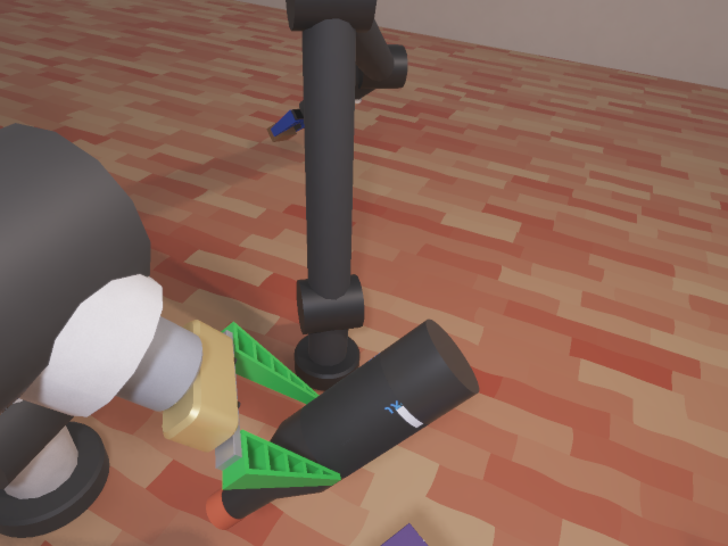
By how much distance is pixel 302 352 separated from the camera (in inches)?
30.82

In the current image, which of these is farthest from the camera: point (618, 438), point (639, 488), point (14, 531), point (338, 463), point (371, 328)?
point (371, 328)

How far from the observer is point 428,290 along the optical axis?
3.207 feet

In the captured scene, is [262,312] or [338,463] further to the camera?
[262,312]

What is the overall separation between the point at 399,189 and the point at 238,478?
1.067 m

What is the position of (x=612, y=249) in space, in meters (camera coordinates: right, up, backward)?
(0.547, 0.051, -1.137)

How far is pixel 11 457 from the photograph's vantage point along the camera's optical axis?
0.497 metres

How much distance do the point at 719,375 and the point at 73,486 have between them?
96.1 centimetres

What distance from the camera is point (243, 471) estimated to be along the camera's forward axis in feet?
0.923

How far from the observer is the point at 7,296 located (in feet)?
0.637

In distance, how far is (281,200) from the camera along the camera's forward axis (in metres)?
1.202

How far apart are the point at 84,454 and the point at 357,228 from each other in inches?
26.82

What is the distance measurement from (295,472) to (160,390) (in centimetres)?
10.0

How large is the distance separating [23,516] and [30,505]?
0.013 meters

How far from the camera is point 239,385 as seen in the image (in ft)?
2.522

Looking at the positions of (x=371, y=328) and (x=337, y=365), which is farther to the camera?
(x=371, y=328)

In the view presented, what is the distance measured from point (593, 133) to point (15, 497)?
5.688 ft

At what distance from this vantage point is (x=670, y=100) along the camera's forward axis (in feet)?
6.623

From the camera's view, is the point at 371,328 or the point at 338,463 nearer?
the point at 338,463

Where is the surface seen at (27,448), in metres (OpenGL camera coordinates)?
(-0.333, -0.174, -0.512)

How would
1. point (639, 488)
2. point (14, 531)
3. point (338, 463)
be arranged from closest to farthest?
point (338, 463), point (14, 531), point (639, 488)

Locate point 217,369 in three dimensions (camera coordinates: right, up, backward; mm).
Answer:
(-87, -57, -306)

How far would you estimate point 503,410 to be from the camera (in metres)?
0.767
